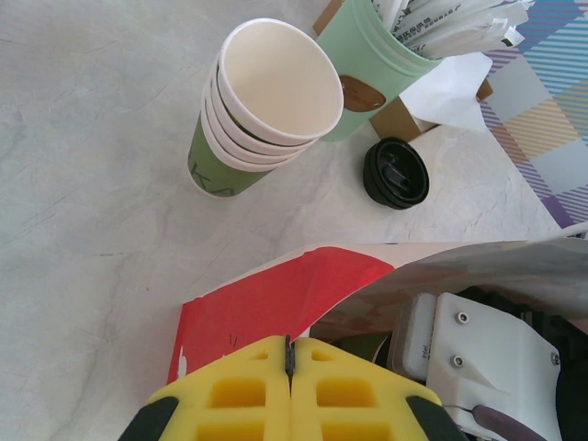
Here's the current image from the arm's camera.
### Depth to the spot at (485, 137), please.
0.610 metres

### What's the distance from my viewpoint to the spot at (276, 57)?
0.259 metres

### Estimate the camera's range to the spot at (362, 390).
0.071 metres

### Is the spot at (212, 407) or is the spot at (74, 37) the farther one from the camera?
The spot at (74, 37)

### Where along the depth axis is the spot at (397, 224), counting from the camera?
0.459 metres

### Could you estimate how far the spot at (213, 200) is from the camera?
0.354 metres

